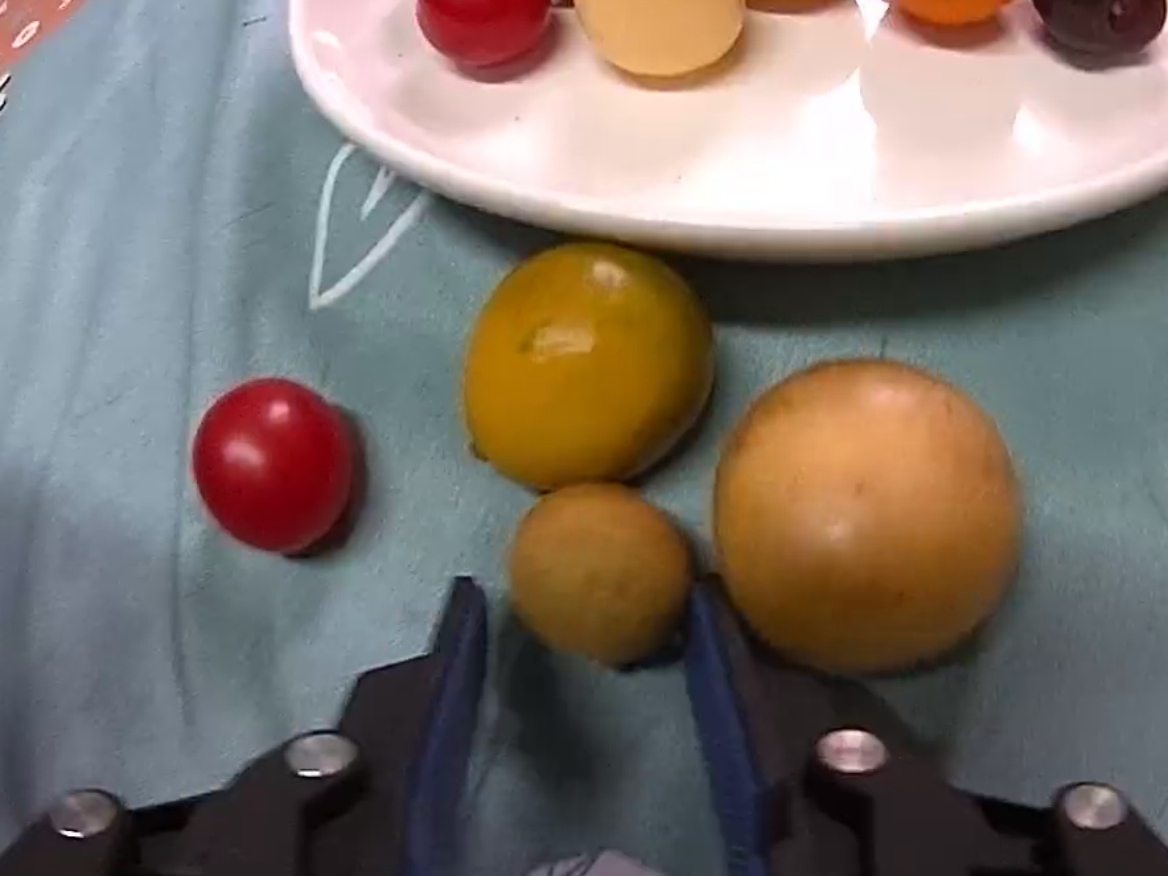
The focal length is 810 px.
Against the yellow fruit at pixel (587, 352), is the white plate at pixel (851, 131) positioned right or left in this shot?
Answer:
right
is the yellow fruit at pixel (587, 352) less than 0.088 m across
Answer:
yes
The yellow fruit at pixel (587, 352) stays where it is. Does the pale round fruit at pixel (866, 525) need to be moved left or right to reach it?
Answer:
left
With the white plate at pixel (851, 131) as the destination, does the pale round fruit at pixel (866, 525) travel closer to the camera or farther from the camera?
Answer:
farther
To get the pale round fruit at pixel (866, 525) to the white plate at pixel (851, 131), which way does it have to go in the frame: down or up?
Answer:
up
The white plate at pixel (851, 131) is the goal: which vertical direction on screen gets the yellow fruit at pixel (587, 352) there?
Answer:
up
